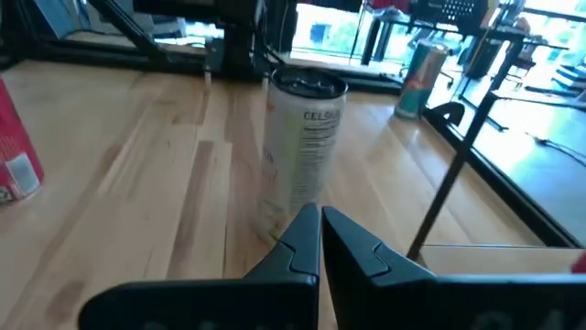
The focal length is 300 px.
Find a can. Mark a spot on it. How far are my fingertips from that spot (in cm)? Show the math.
Where the fingertips would meet: at (327, 216), depth ≈ 10.9 cm
Can: at (307, 146), depth ≈ 21.3 cm
Forward = object depth - fingertip depth = 21.3 - 10.9 = 10.4 cm
Right of the fingertips ≈ -0.4 cm
Down from the fingertips ≈ -3.2 cm
Total distance = √(forward² + right² + down²) = √(10.4² + (-0.4)² + (-3.2)²) = 10.9 cm
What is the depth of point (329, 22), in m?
3.286
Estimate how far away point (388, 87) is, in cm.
64.4
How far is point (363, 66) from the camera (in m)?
0.740
